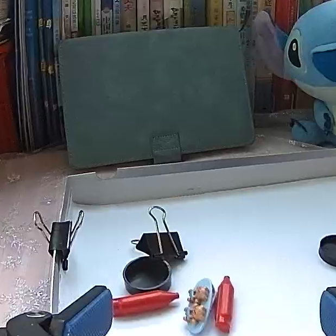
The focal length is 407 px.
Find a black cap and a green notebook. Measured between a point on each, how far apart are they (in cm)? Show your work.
Black cap: pixel (146, 275), depth ≈ 27.8 cm
Green notebook: pixel (156, 97), depth ≈ 43.7 cm
Offset across the image ≈ 16.5 cm
Depth offset = 43.7 - 27.8 = 15.9 cm
Distance = √(offset across the image² + depth offset²) = √(16.5² + 15.9²) = 22.9 cm
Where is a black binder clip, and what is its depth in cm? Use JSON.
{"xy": [162, 241], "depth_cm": 29.5}
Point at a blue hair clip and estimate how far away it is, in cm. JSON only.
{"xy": [199, 304], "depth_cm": 25.3}
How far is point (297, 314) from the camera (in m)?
0.262
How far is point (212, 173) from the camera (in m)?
0.383
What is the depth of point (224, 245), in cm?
32.2
